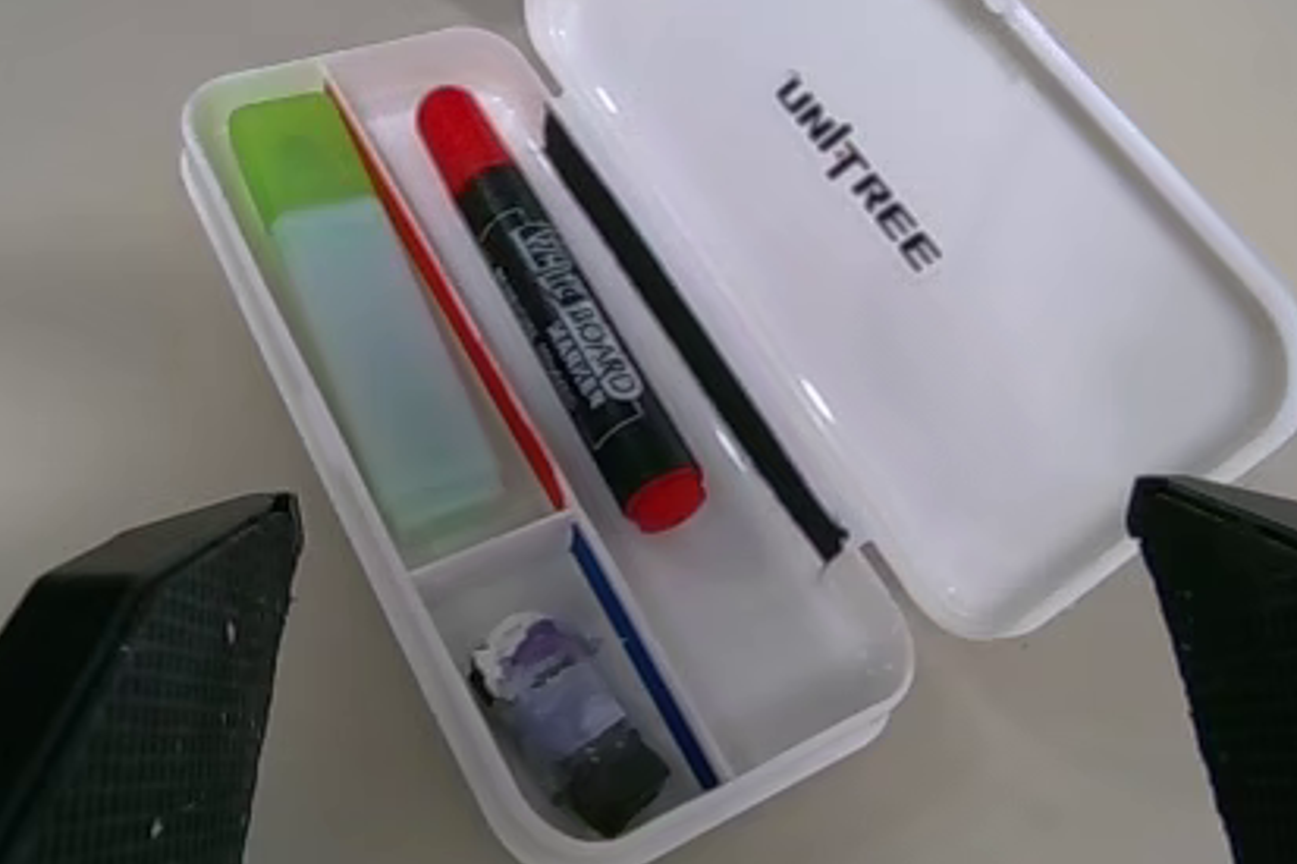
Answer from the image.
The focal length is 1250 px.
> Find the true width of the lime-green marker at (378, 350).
27 millimeters.
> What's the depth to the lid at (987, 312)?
247 millimeters.
